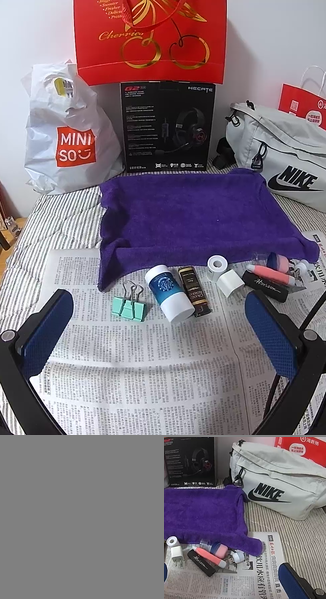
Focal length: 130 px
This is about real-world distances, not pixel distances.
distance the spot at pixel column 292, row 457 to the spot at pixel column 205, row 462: 31.7 cm.
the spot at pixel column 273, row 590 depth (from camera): 23.8 cm.
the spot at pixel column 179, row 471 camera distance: 46.2 cm.
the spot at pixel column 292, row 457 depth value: 38.6 cm.
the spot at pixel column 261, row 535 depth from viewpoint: 34.9 cm.
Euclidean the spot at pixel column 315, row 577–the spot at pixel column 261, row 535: 18.8 cm.
